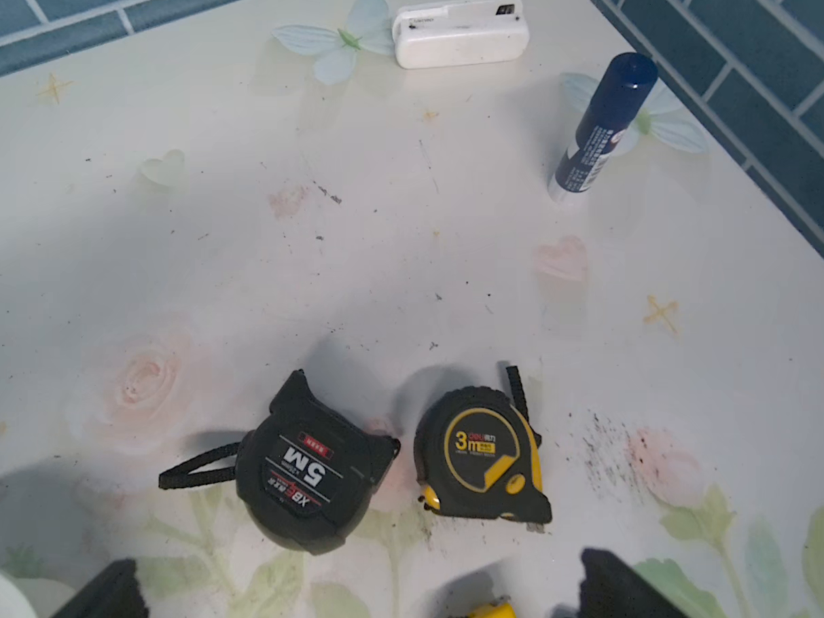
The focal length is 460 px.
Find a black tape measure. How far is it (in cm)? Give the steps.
Location: (475, 440)
Opposite edges: (415, 462), (539, 443)
Span in pixels = sqrt((539 - 415)^2 + (462 - 443)^2) = 125 px
True span: about 6.3 cm
Distance = focal length * true span / span in pixels = 460 * 6.3 / 125 = 23.2 cm
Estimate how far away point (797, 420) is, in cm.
26.6
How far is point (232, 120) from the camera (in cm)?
37.2
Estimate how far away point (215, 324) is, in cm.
30.4
